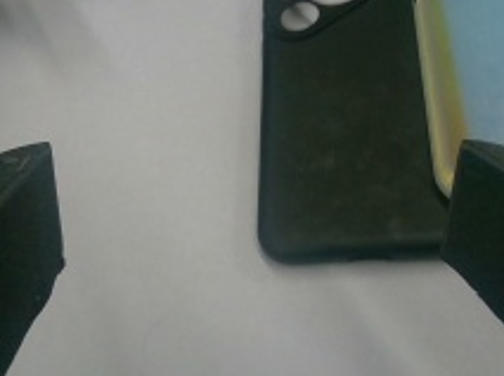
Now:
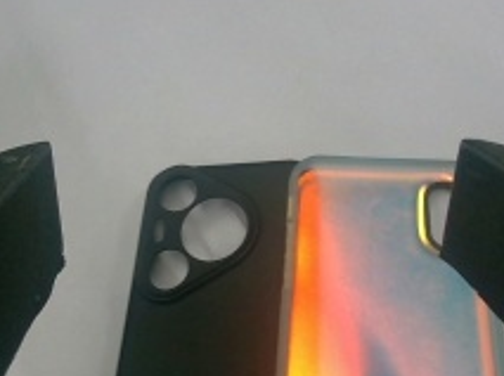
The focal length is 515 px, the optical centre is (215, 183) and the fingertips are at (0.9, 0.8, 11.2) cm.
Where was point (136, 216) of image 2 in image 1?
out of view
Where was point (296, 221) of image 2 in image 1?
out of view
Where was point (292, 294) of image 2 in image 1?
[420, 15]
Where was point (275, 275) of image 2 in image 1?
[402, 6]
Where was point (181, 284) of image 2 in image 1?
[313, 24]
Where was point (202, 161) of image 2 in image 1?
out of view
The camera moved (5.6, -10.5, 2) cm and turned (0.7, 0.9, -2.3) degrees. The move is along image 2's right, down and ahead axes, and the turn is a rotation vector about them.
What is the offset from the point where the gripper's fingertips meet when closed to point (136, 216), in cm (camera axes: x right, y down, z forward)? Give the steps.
In image 1: out of view, so can't triangulate
Estimated depth ≈ 23.7 cm
Right of the camera = (x − centre x) × depth ÷ focal length = (136 − 215) × 23.7 ÷ 515 = -3.6 cm
Down from the camera = (y − centre y) × depth ÷ focal length = (216 − 183) × 23.7 ÷ 515 = 1.5 cm
From the fingertips = (right, down, depth) − fingertips = (-3.6, 1.5, 23.7) − (0.9, 0.8, 11.2) = (-4.5, 0.7, 12.5) cm
Would closing now pinch that exact spot? no
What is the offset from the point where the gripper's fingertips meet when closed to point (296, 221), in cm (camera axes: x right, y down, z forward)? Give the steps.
In image 1: out of view, so can't triangulate
Estimated depth ≈ 20.7 cm
Right of the camera = (x − centre x) × depth ÷ focal length = (296 − 215) × 20.7 ÷ 515 = 3.3 cm
Down from the camera = (y − centre y) × depth ÷ focal length = (221 − 183) × 20.7 ÷ 515 = 1.5 cm
From the fingertips = (right, down, depth) − fingertips = (3.3, 1.5, 20.7) − (0.9, 0.8, 11.2) = (2.4, 0.7, 9.5) cm
Would closing now pinch that exact spot? no
